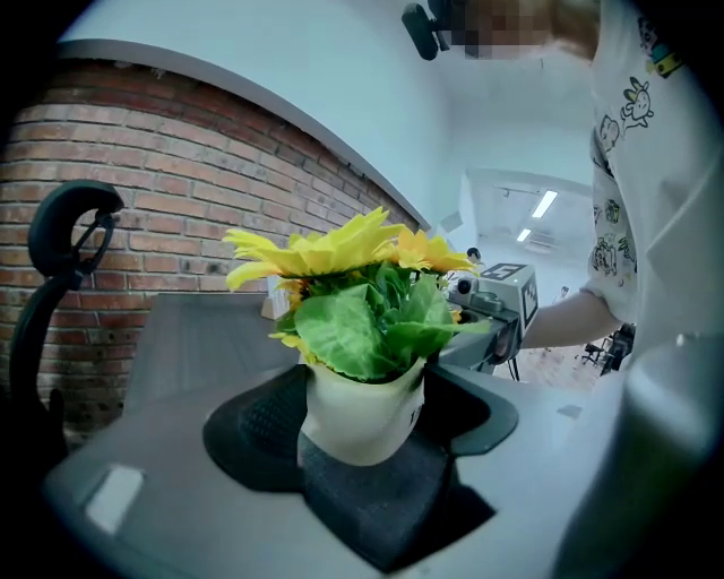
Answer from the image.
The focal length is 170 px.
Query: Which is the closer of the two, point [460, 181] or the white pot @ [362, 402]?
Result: the white pot @ [362, 402]
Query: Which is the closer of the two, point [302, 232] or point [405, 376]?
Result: point [405, 376]
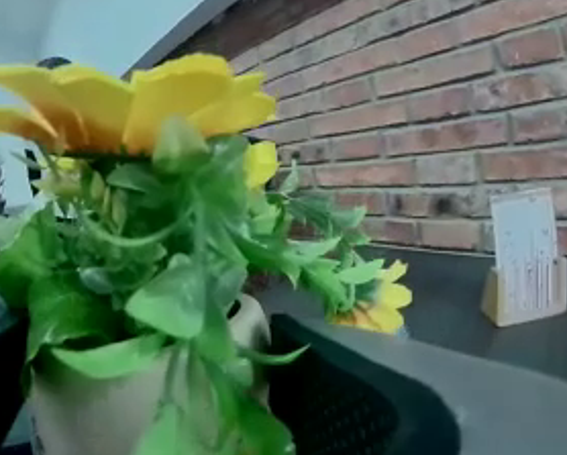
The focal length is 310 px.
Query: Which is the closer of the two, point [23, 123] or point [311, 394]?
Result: point [23, 123]
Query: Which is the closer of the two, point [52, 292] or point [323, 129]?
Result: point [52, 292]
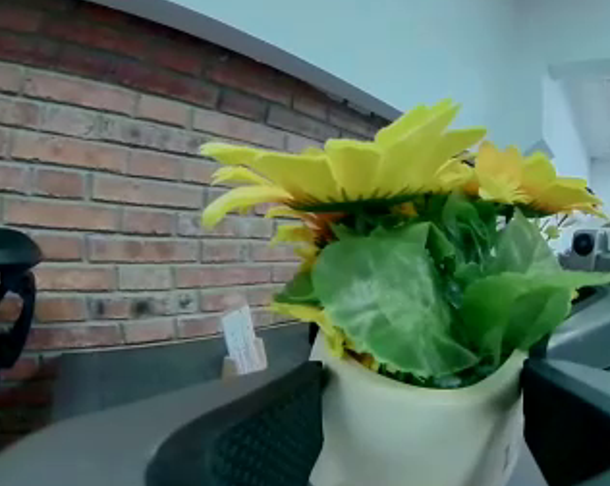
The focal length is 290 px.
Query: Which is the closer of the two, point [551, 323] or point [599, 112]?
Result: point [551, 323]
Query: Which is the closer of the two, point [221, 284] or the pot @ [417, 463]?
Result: the pot @ [417, 463]
